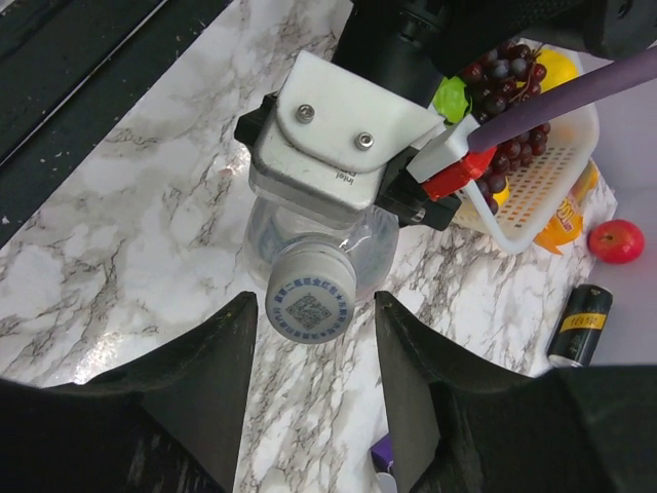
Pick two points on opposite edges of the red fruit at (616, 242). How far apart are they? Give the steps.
Real span ≈ 7.4 cm
Endpoints: (616, 220), (616, 263)
Span in the image = 263 − 220 = 43 px
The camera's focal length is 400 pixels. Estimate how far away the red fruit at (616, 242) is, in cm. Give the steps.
Distance from the camera = focal length × real span / span in the image = 400 × 7.4 / 43 = 68.8 cm
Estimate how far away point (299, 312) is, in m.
0.13
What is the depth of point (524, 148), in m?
0.49
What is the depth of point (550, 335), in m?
0.67
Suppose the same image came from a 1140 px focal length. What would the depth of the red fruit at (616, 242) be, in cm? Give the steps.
Distance from the camera = focal length × real span / span in the image = 1140 × 7.4 / 43 = 196.2 cm
